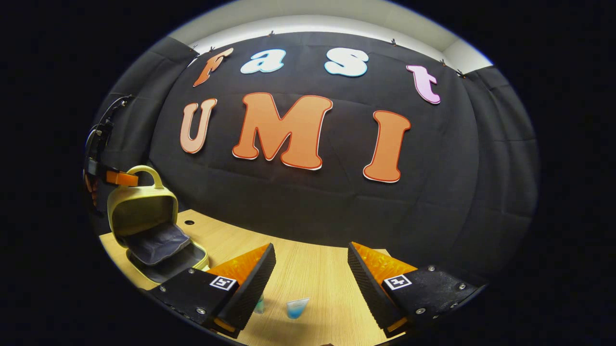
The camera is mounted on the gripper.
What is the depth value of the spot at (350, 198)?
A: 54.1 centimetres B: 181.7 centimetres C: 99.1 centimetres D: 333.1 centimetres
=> A
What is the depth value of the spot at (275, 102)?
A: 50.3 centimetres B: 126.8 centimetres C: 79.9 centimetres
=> A
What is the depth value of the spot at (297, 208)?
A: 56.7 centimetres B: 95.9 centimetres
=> A
